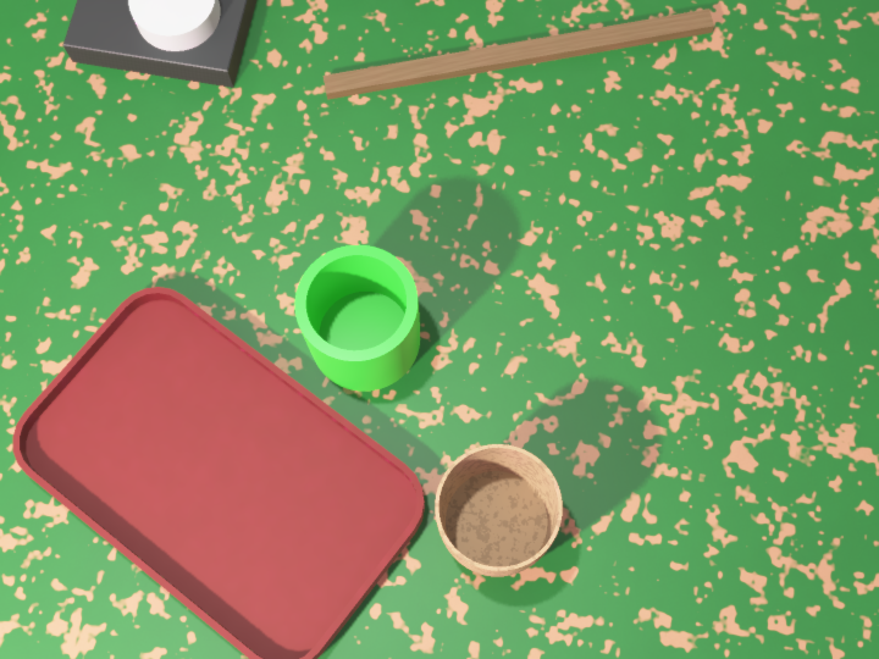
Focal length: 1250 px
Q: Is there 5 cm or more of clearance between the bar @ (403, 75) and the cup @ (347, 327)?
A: Yes.
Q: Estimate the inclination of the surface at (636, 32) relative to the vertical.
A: Around 89 deg.
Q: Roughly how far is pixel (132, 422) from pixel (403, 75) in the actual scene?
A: Around 19 cm.
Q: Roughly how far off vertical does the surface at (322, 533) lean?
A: Around 90 deg.
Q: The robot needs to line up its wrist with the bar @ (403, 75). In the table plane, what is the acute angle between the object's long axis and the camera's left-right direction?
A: Around 10 deg.
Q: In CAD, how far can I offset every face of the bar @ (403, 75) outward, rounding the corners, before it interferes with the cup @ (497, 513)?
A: Around 18 cm.
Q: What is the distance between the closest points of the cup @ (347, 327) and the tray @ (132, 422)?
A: Around 1 cm.
